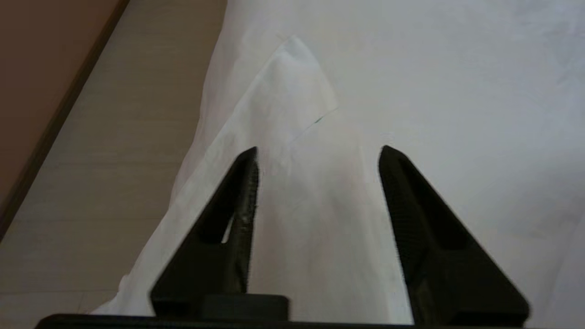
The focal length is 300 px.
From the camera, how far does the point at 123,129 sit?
105.4cm

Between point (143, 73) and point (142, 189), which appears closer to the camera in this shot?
point (142, 189)

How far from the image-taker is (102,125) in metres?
1.06

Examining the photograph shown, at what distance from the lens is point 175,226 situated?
21.1 cm

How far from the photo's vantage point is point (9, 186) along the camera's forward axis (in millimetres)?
837

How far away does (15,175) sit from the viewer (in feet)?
2.81

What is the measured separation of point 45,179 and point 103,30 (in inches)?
30.55

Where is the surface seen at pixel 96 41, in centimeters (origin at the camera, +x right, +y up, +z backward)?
(-85.1, 54.8, -127.1)

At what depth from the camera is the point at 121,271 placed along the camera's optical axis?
0.78 meters

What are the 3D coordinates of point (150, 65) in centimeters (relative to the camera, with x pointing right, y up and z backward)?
(-61.4, 43.9, -126.3)

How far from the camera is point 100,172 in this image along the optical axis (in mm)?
945

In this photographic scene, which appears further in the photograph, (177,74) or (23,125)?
(177,74)

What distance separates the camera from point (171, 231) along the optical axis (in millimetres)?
211

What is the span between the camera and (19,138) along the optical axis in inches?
34.56

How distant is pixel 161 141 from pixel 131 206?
0.830ft

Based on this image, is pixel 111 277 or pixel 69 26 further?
pixel 69 26

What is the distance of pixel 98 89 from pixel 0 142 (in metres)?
0.42

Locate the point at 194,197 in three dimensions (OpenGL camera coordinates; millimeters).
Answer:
(-73, -21, -218)

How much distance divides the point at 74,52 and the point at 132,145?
18.97 inches

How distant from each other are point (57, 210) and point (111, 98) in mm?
485

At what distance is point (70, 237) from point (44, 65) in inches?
23.66
